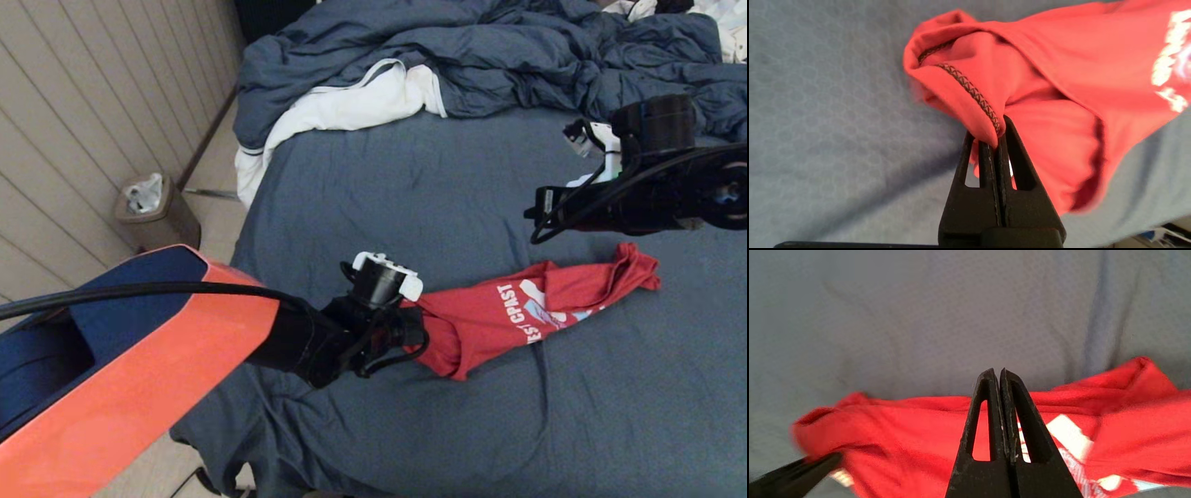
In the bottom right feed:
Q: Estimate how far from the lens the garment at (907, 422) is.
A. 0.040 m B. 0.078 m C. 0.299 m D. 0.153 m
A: C.
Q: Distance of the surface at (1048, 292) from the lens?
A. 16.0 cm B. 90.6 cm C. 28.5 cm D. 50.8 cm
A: C.
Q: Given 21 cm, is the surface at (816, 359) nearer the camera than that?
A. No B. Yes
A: A.
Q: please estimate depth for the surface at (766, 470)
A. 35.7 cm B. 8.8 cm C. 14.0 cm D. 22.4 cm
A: A.
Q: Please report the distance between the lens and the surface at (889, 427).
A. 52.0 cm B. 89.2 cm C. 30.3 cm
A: C.
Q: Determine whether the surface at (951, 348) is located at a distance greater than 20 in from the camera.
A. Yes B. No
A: B.
